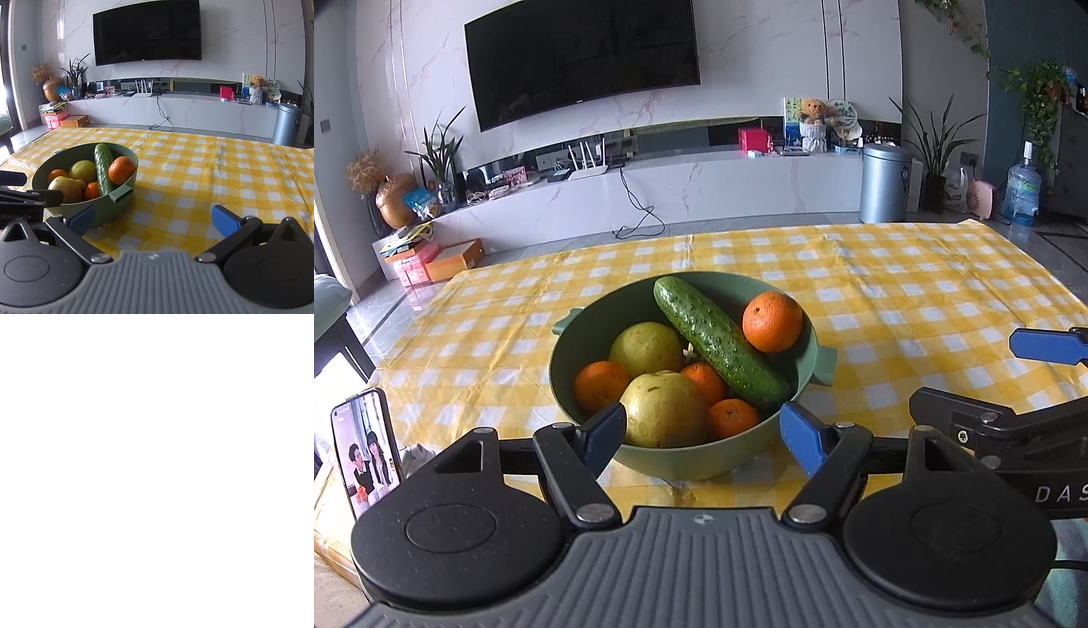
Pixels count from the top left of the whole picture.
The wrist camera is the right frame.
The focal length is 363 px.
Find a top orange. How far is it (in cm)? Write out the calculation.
Position in the image: (773, 321)
Edge pixels: (755, 348), (788, 296)
Size in pixels = sqrt((788 - 755)^2 + (348 - 296)^2) = 62 px
Physical size: about 4.6 cm
Distance = focal length * physical size / size in pixels = 363 * 4.6 / 62 = 26.9 cm
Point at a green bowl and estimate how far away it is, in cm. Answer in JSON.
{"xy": [585, 339], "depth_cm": 29.8}
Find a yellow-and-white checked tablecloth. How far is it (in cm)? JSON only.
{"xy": [895, 290], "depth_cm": 42.9}
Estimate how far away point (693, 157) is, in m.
1.676
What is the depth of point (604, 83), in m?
1.446
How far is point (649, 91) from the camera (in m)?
1.569
